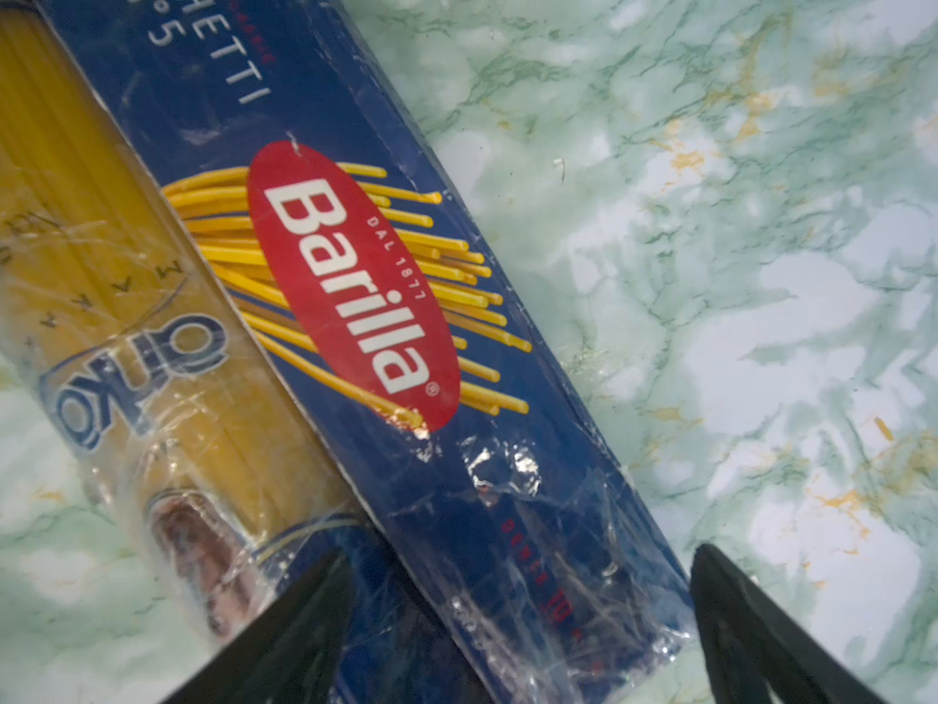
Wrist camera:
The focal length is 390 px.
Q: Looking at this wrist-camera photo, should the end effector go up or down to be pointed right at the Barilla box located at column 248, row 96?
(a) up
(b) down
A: a
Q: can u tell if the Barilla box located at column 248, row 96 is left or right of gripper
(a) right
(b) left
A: b
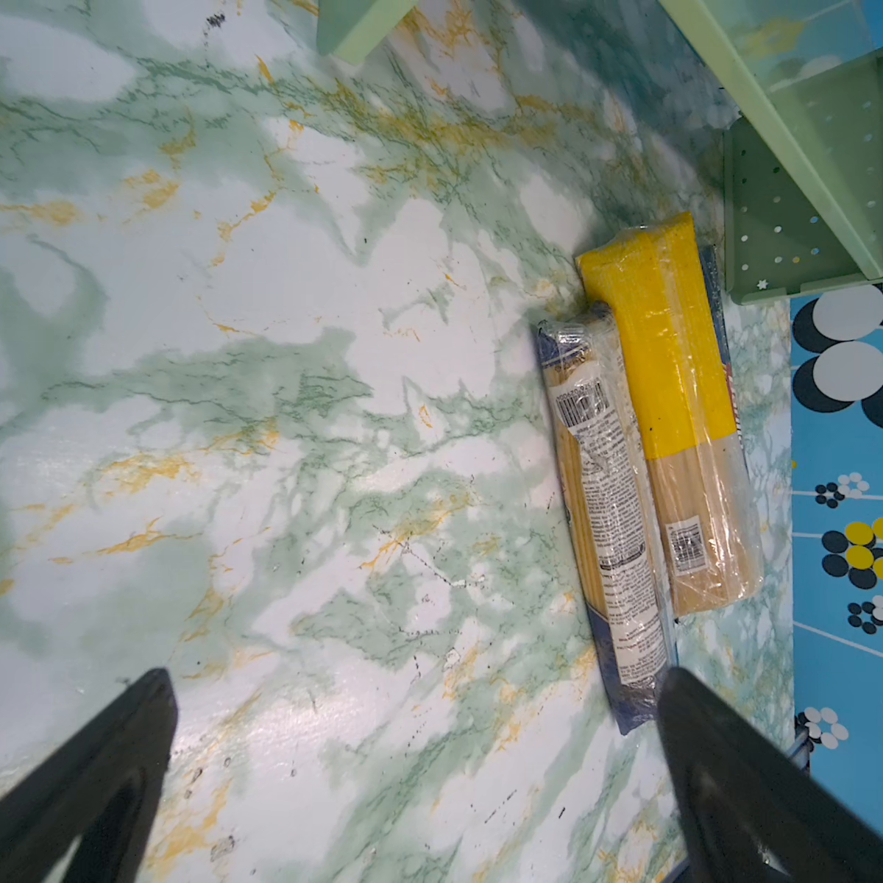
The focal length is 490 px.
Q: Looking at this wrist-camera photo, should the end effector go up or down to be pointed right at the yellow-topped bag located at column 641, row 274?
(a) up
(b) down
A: a
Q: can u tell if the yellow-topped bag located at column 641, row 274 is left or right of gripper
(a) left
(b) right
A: b
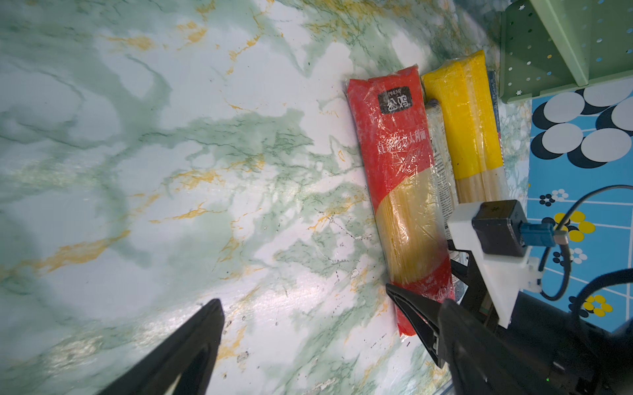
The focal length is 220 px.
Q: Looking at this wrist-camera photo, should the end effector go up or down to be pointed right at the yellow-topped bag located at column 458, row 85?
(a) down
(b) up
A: b
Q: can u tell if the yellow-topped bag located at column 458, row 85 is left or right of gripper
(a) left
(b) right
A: b
